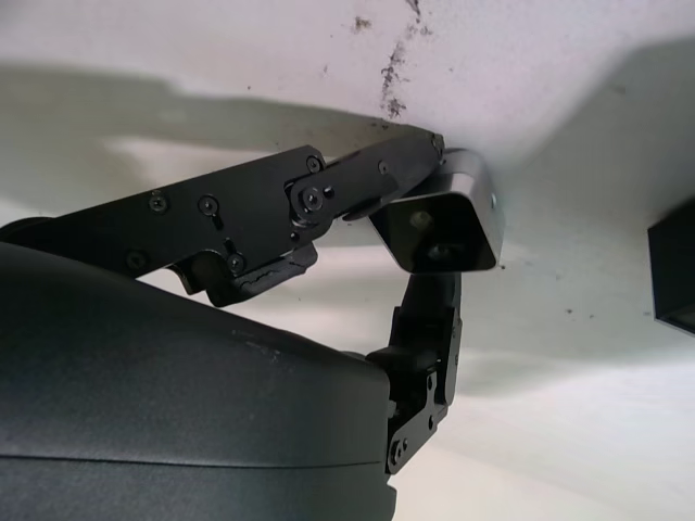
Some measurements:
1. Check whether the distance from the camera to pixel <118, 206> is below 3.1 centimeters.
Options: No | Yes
No
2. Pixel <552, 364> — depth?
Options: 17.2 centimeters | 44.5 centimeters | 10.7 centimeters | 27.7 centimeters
27.7 centimeters
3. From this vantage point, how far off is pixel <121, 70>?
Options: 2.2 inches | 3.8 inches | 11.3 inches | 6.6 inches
6.6 inches
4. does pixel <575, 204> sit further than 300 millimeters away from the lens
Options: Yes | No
No
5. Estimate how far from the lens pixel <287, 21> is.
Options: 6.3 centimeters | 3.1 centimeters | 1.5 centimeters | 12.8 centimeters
12.8 centimeters
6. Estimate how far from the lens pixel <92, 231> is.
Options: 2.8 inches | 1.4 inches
2.8 inches
